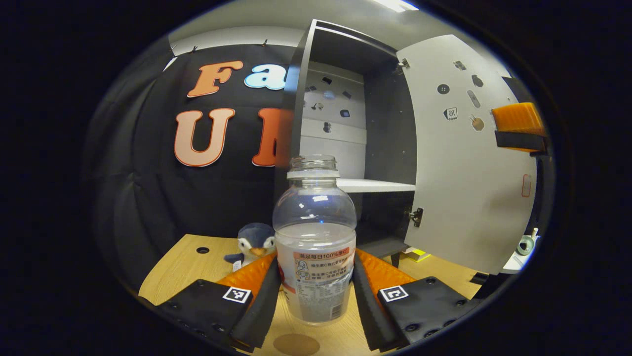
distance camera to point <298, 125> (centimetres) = 24.8
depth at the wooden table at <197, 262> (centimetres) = 37.9
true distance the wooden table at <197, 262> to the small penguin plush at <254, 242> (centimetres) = 34.8
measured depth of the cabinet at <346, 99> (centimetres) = 60.5
